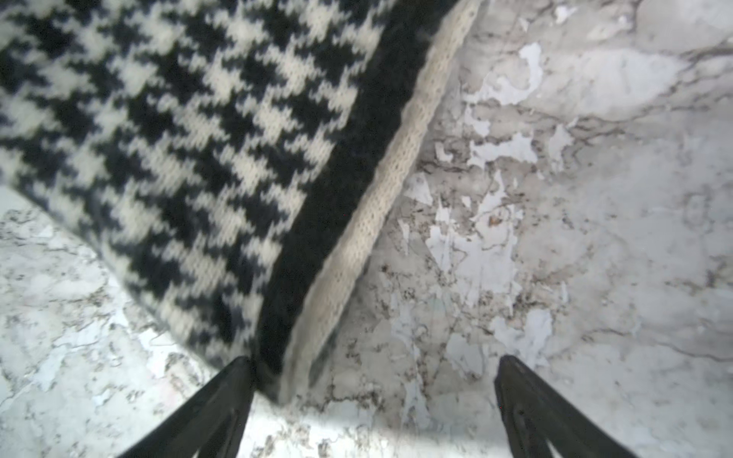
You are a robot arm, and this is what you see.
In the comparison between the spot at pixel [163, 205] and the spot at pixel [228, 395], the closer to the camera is the spot at pixel [228, 395].
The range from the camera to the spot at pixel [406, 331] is 10.7 centimetres.
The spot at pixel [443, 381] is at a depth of 10.5 centimetres.
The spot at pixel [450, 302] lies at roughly 10.6 centimetres from the camera.
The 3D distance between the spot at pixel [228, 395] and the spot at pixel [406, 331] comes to 6.7 centimetres.
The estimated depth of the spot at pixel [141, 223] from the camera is 10.4 centimetres.
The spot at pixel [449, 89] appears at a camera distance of 10.7 centimetres.
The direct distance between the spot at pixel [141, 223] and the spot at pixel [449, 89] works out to 13.7 centimetres.
